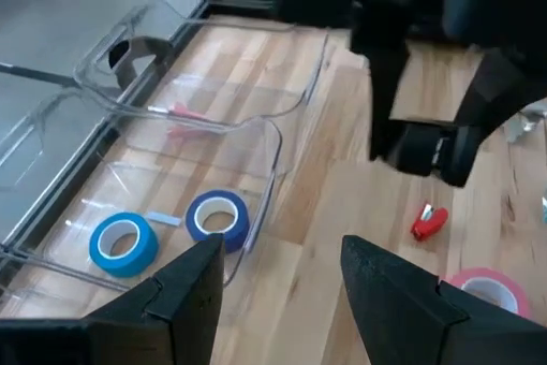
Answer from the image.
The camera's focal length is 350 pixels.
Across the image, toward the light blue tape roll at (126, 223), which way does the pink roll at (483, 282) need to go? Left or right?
Left

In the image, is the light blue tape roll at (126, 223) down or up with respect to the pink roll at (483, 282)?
Up

